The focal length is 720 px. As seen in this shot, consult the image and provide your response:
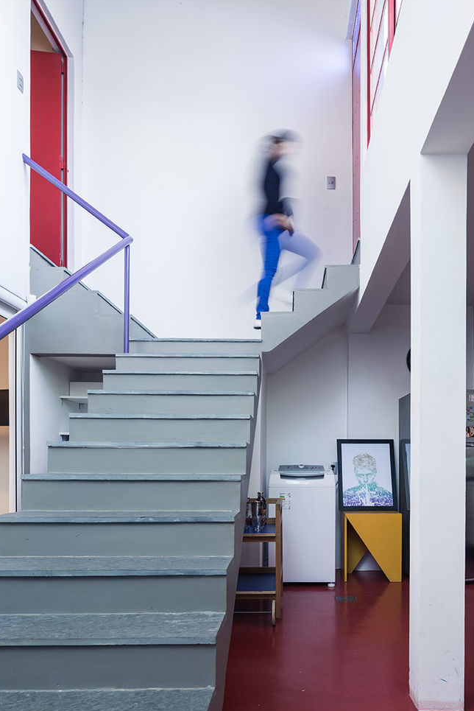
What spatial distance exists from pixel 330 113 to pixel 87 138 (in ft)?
7.72

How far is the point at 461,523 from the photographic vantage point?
3.01 meters

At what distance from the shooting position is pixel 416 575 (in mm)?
3055

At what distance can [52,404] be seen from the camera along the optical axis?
5.49 meters

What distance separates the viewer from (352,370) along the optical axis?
681 centimetres

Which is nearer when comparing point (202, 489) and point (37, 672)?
point (37, 672)

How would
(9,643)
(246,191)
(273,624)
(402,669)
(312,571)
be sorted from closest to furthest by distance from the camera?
(9,643), (402,669), (273,624), (312,571), (246,191)

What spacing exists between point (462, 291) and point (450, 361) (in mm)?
306

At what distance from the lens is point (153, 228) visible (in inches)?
268

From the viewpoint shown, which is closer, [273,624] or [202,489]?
[202,489]

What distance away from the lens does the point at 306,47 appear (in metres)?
6.98

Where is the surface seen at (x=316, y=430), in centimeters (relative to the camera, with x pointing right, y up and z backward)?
(74, -71, -677)

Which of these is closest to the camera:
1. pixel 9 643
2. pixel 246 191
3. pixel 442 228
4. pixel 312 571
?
pixel 9 643

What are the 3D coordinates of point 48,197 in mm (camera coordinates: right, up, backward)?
(-1687, 1420, -6411)

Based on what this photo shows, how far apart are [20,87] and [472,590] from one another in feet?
15.9

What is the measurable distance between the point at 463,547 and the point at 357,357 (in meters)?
3.88

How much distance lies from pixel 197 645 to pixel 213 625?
0.15 meters

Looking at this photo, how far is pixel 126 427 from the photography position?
3.81 m

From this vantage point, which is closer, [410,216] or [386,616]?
[410,216]

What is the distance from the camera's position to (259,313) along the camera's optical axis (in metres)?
6.78

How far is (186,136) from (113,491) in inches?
178

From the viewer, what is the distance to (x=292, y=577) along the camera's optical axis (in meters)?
5.81

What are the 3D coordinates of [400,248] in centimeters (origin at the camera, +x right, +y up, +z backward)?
(96, 63, -423)
